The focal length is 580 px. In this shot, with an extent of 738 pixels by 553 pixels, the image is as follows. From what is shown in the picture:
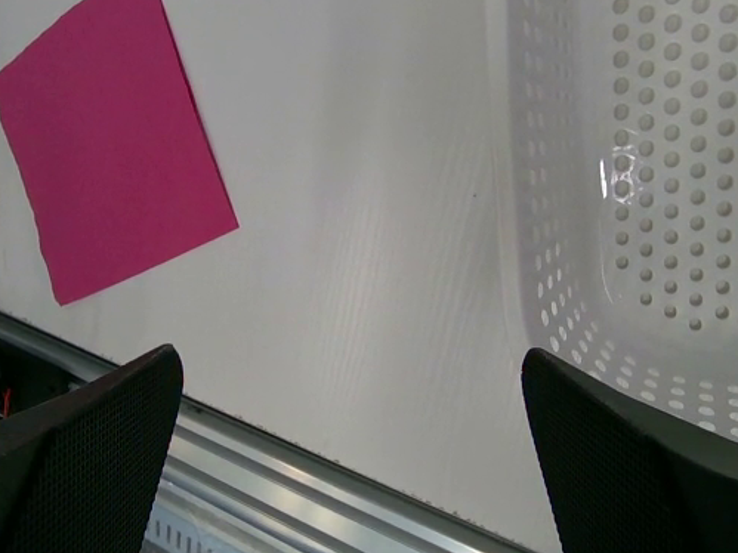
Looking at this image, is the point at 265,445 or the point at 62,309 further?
the point at 62,309

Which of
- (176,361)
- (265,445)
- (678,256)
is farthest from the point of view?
(265,445)

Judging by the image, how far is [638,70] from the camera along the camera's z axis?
0.269 meters

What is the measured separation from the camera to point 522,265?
228 mm

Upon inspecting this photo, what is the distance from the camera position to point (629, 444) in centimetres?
9.1

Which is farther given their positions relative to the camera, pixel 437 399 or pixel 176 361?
pixel 437 399

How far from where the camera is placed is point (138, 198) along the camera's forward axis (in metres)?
0.424

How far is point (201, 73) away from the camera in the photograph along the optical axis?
0.382 metres

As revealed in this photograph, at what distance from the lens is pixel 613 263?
0.286 metres

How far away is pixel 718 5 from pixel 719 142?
58 mm

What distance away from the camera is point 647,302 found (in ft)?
0.925

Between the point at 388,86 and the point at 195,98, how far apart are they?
0.141 meters

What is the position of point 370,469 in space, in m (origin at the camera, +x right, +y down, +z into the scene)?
(0.001, 0.125, 0.372)

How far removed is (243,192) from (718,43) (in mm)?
271

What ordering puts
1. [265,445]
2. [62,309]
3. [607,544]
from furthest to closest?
[62,309] → [265,445] → [607,544]

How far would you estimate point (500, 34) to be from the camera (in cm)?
21.6

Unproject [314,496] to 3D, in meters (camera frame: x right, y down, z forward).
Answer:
(-0.038, 0.151, 0.395)

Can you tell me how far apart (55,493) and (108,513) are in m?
0.021

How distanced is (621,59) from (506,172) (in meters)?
0.105

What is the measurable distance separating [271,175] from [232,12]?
0.104 metres

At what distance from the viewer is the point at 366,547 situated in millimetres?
382

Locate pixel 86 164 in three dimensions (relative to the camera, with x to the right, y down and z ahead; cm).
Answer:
(-21.9, -8.6, 44.4)

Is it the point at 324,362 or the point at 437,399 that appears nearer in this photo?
the point at 437,399
